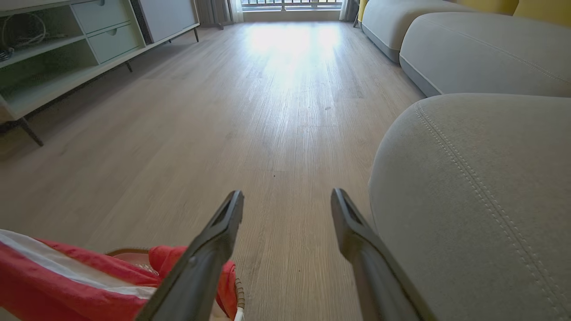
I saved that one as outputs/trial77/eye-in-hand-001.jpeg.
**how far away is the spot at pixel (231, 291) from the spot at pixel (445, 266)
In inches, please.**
11.5

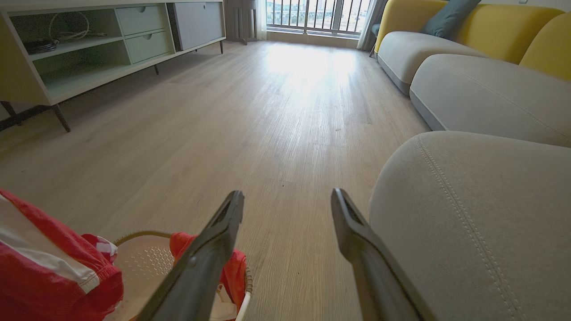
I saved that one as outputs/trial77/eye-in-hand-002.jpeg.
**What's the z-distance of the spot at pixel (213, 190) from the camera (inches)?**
30.2

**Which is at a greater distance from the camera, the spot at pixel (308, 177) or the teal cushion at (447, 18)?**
teal cushion at (447, 18)

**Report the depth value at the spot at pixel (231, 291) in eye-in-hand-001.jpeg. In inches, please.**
13.4

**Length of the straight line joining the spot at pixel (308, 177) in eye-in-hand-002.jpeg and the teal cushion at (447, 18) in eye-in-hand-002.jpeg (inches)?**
83.8

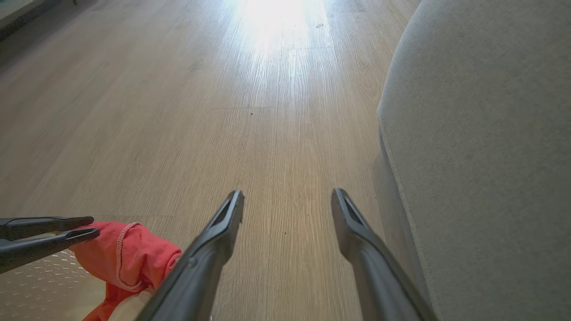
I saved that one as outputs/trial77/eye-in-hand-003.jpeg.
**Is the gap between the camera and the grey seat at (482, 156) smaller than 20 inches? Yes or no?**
Yes.

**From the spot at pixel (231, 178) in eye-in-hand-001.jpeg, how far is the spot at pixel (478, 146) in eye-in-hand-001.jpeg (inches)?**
24.9

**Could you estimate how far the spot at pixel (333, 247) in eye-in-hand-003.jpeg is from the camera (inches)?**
14.1

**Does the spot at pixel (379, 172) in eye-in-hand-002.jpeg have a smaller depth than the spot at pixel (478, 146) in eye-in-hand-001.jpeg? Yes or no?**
No.

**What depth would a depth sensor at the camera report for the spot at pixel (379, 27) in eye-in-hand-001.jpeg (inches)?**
67.6

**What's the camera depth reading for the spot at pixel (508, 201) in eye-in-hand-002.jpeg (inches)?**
10.6

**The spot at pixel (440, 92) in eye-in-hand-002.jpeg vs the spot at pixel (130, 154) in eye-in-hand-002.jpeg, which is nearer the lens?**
spot at pixel (130, 154) in eye-in-hand-002.jpeg

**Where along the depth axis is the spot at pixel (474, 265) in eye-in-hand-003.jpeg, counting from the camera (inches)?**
6.6

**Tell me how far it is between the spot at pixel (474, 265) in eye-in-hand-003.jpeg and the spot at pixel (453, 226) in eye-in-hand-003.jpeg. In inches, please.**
1.3

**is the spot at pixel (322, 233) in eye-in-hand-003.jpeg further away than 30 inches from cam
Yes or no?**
No.

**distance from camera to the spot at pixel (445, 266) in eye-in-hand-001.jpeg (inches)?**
9.7

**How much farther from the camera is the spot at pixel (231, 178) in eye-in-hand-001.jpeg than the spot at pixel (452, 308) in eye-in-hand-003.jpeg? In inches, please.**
21.5

